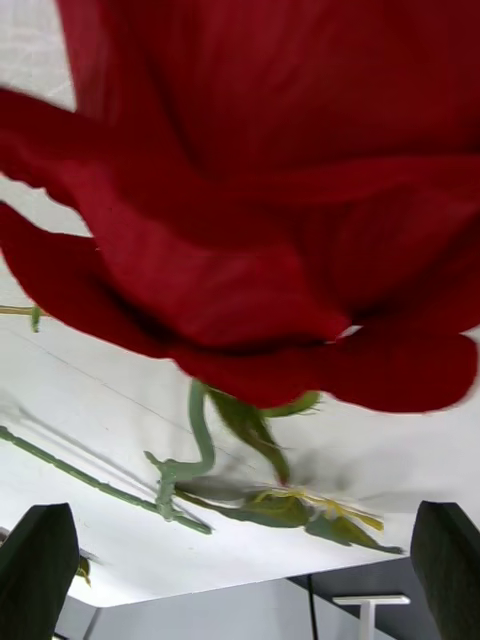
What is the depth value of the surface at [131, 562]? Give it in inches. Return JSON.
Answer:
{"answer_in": 17.9}
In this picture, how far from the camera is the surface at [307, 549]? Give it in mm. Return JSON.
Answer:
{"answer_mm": 274}
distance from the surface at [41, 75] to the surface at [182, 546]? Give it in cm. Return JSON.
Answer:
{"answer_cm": 36.9}
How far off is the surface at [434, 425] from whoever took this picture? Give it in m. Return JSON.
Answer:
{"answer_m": 0.152}
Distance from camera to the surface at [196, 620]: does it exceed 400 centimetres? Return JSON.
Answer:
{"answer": false}
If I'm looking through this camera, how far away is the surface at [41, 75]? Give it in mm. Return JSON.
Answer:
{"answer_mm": 105}
